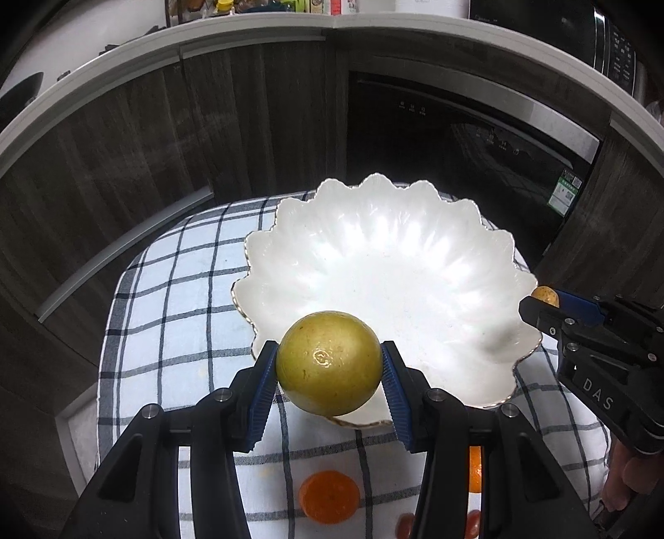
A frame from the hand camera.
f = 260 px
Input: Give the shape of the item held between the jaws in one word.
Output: Round
Input: Camera-to-pixel <469, 112> range (meters)?
Output: 0.353 m
Input: camera to pixel <178, 302> distance pls
(Unit: meters)
Output: 0.261 m
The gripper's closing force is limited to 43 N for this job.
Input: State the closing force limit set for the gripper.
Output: The closing force limit is 43 N.
Input: In this picture, how far from the camera is the spot at pixel <175, 315> (meters)?
Output: 0.250 m
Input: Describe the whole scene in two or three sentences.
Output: A black gripper holds a yellow-green round fruit in front of a white bowl with a scalloped rim, which sits on a white cloth with dark checked lines. Orange and reddish items lie on the cloth near the gripper, and another black gripper marked DAS reaches in from the right. Dark wood-grain cabinets, a built-in appliance and a pale curved countertop are in the background.
